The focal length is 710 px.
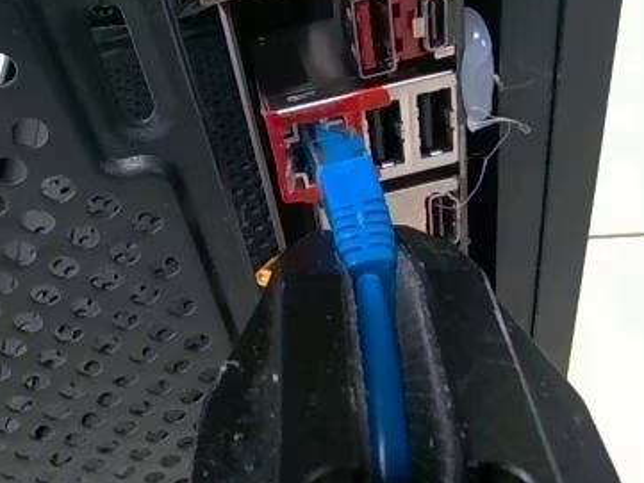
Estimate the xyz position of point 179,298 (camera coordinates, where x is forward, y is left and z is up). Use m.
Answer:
(0.130, 0.026, -0.010)

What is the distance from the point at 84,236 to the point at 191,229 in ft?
0.058

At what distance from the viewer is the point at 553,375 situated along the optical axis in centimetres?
6.7

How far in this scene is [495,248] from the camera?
0.139m

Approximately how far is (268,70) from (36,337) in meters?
0.064

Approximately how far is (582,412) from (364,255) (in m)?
0.030

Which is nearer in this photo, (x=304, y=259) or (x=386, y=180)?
(x=304, y=259)

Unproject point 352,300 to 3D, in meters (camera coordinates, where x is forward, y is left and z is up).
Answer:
(0.073, -0.003, -0.006)

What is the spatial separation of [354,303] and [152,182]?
51mm

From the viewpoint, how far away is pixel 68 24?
0.092 metres

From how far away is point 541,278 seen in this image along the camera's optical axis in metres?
0.147

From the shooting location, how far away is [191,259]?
0.124 m

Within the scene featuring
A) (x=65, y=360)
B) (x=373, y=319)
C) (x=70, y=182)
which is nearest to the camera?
(x=373, y=319)

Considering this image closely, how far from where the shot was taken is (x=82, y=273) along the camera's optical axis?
0.121 m

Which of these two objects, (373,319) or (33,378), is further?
(33,378)

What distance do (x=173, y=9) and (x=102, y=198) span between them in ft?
0.113

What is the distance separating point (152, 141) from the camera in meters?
0.107

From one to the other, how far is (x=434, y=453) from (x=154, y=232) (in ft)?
0.227

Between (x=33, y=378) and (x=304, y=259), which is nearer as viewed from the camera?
(x=304, y=259)

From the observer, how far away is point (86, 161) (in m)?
0.106

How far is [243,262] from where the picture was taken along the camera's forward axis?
0.127 m

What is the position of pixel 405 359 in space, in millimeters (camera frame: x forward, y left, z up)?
(73, -8, -12)

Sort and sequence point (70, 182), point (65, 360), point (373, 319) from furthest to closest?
point (65, 360) > point (70, 182) > point (373, 319)
